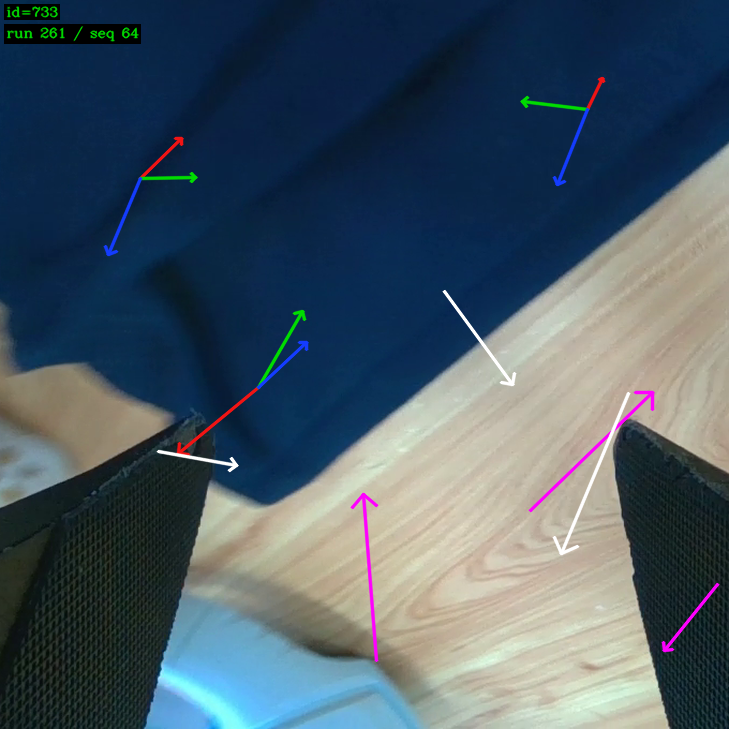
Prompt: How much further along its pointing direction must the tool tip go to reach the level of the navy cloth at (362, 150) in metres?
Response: 0.087 m

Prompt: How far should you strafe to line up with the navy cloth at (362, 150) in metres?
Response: 0.014 m left

